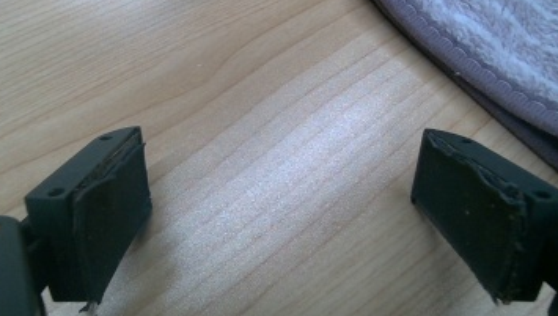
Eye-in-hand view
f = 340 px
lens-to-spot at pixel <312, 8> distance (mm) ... 137
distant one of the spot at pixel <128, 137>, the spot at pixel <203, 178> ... spot at pixel <203, 178>
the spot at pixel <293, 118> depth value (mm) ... 116
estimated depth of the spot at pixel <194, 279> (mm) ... 93
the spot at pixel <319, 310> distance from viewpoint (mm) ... 92
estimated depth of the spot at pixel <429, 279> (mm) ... 98
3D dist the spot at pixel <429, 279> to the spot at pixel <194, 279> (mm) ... 65
